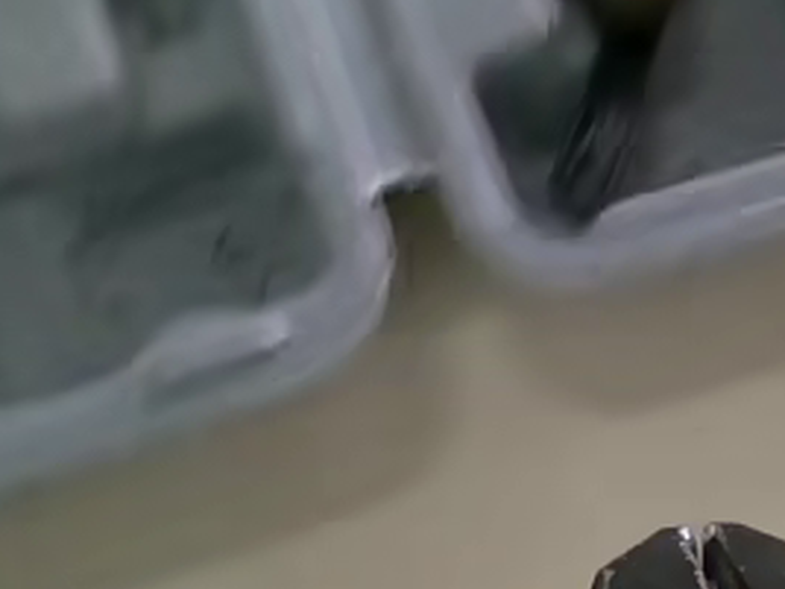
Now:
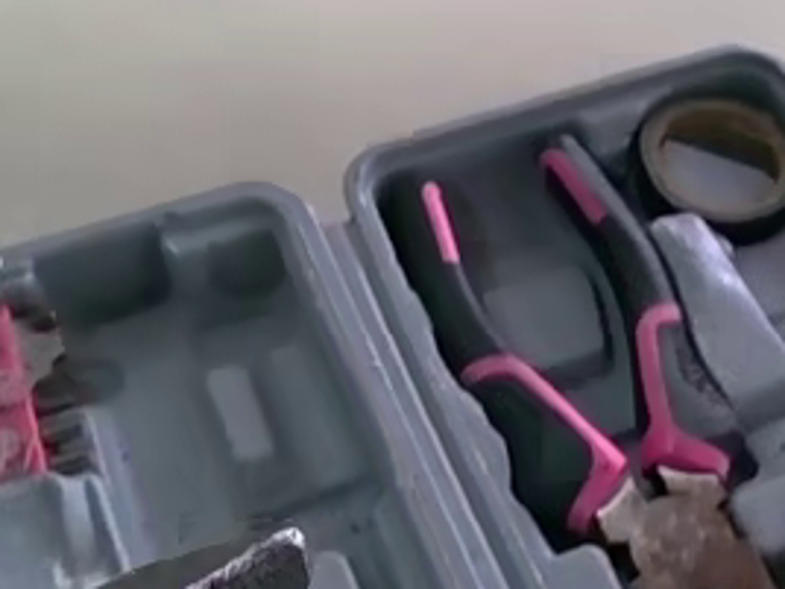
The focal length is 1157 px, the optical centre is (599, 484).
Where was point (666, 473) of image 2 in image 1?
out of view
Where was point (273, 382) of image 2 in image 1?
out of view
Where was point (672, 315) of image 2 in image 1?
out of view
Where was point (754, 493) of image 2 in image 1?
out of view
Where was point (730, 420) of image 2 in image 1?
out of view
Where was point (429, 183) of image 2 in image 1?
out of view
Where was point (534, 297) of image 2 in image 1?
out of view
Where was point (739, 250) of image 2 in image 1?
out of view
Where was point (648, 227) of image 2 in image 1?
out of view
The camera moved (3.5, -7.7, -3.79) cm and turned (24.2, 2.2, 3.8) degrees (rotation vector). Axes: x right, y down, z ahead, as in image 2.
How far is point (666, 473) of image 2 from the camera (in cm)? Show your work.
Match in image 1: out of view, so can't triangulate
Depth by eye: about 23.9 cm
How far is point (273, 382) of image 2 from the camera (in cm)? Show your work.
Match in image 1: out of view, so can't triangulate
Depth by eye: about 25.7 cm
